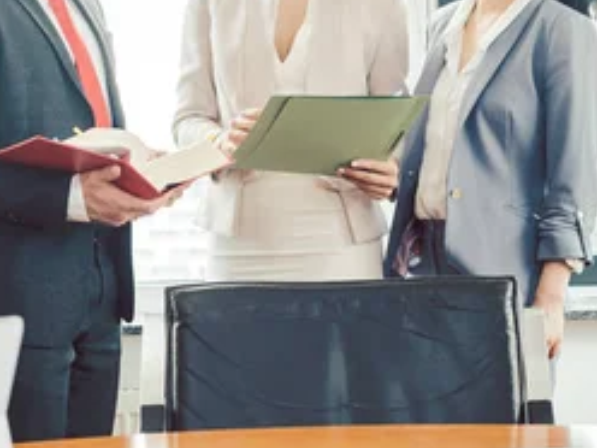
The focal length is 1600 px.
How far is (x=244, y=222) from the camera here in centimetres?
312

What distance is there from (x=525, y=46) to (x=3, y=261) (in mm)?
1103

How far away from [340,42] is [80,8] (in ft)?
1.74

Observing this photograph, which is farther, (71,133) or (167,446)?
(71,133)

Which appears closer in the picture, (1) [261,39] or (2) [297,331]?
(2) [297,331]

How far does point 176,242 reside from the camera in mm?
4124

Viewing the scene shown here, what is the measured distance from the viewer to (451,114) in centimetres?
314

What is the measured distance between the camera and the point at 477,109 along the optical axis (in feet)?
10.2

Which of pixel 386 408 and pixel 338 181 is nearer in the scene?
pixel 386 408

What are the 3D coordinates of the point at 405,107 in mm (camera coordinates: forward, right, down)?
(2815, 189, -206)

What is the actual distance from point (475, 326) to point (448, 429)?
25 cm

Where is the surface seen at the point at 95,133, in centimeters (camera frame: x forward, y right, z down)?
(269, -34, -15)

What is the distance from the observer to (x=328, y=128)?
9.20 feet

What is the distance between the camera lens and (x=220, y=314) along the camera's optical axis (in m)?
2.22

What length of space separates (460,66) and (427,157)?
0.20m

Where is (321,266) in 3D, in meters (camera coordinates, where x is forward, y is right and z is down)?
(3.10, 0.04, 0.08)

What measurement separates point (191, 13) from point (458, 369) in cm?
128

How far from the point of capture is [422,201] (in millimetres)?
3154

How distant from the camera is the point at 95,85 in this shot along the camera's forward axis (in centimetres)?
290

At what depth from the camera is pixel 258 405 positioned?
219cm

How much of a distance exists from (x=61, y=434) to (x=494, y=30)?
1162mm
